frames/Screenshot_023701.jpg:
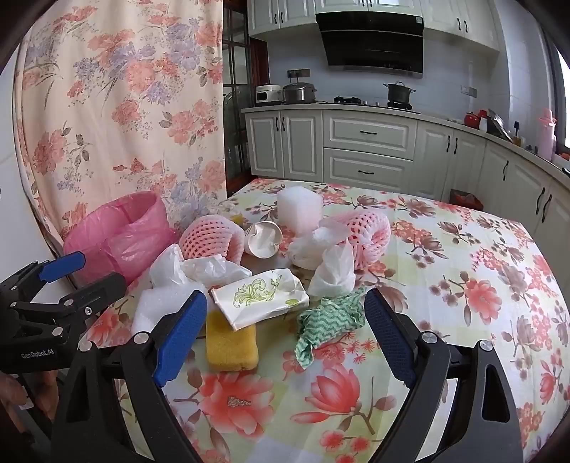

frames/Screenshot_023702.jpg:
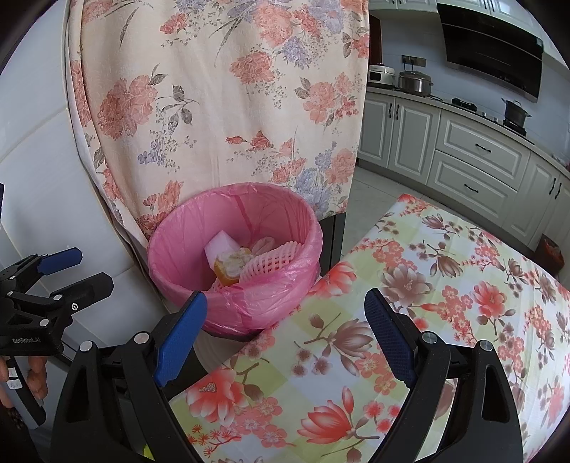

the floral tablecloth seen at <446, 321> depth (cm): 22
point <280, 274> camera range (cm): 21
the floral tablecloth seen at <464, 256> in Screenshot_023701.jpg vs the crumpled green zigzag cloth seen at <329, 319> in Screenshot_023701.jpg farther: floral tablecloth
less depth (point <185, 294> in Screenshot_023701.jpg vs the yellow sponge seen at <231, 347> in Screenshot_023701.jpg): yellow sponge seen at <231, 347> in Screenshot_023701.jpg
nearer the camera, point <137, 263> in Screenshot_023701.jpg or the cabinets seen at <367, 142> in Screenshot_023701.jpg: point <137, 263> in Screenshot_023701.jpg
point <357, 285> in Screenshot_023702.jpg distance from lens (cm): 29
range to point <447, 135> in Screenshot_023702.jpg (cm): 112
